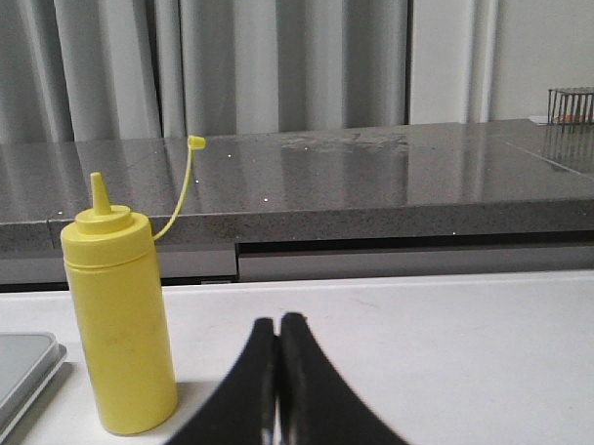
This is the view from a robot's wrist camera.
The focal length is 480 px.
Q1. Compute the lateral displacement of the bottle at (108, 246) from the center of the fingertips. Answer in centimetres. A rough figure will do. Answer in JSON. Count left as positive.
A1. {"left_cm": 12}

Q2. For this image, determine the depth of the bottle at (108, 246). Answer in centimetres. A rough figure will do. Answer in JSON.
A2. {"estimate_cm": 33}

